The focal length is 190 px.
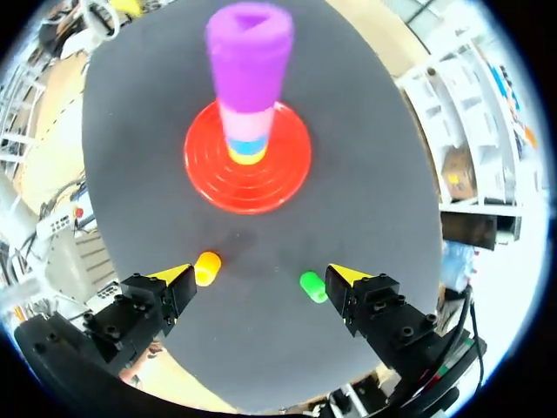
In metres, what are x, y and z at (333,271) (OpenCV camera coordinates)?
(0.040, 0.041, 0.101)

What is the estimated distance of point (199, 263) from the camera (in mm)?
204

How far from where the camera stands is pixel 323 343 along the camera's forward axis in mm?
274

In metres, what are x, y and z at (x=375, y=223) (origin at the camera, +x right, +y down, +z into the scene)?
(0.185, 0.034, 0.276)

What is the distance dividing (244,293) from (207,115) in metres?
0.259

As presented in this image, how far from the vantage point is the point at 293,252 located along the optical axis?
0.852 feet

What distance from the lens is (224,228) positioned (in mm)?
247

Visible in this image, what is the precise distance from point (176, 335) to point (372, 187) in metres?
0.437

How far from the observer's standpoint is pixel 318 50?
9.98 inches

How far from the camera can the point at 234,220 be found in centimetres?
24.8

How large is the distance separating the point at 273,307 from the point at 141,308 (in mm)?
251

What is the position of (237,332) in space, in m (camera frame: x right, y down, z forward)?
(-0.052, 0.218, 0.253)

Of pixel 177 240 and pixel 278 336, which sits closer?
pixel 177 240

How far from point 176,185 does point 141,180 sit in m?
0.063

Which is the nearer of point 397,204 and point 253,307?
point 253,307

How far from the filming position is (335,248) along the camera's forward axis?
0.879ft

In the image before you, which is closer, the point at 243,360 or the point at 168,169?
the point at 168,169

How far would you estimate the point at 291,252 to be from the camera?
0.851 ft

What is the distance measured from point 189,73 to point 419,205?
0.507m

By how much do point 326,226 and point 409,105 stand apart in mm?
1612

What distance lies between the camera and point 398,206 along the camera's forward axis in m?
0.282
